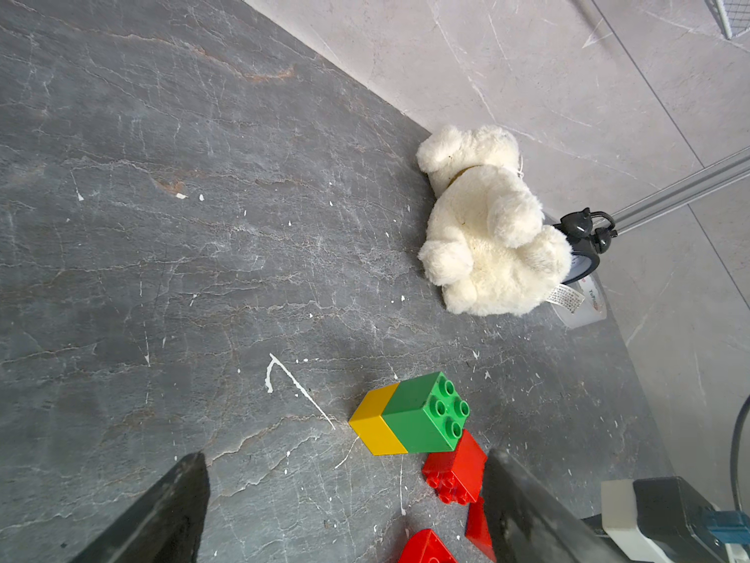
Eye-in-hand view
Can you tell me whether the white plush toy or the green brick at pixel (427, 411) is closer to the gripper's fingertips?
the green brick
gripper right or left of the yellow brick at pixel (367, 424)?
left
Would getting the yellow brick at pixel (367, 424) to the white plush toy involve moving it closer to the camera or farther from the camera?
farther
